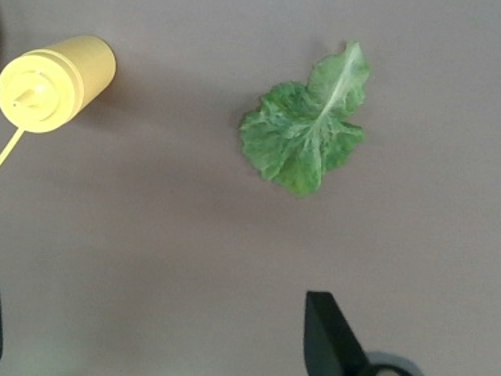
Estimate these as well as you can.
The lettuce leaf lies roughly 40.2 cm from the fingertips.
